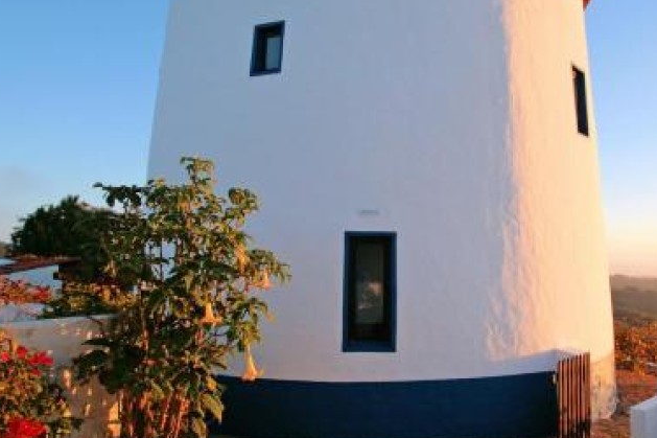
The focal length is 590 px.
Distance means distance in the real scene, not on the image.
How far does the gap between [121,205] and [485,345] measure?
4616mm

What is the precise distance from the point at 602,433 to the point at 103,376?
241 inches

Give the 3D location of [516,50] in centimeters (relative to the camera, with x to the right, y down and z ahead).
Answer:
(269, -240, 807)

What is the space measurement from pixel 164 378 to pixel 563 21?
766cm

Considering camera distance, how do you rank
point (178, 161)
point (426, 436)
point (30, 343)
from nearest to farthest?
point (30, 343) → point (426, 436) → point (178, 161)

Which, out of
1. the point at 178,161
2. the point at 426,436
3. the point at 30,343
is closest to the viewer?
the point at 30,343

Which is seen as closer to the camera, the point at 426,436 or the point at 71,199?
the point at 426,436

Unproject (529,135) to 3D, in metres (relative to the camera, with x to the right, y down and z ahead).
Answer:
(2.82, -1.17, 8.01)

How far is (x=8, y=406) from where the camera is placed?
466 centimetres

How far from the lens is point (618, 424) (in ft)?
26.5

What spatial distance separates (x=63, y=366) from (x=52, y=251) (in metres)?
11.0

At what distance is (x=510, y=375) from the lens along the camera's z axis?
24.6 ft

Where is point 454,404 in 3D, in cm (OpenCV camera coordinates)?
(156, 224, 731)

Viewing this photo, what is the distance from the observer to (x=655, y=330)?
13.5 meters

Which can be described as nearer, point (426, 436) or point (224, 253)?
point (224, 253)

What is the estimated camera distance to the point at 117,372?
17.1 ft

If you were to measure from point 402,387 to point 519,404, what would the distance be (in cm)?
155

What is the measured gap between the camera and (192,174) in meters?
5.84

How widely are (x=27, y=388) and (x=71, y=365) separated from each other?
65 cm

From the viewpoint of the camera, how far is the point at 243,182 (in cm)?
817

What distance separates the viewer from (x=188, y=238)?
5.52m

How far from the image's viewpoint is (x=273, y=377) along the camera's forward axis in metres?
7.64

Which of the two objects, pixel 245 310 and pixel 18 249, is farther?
pixel 18 249
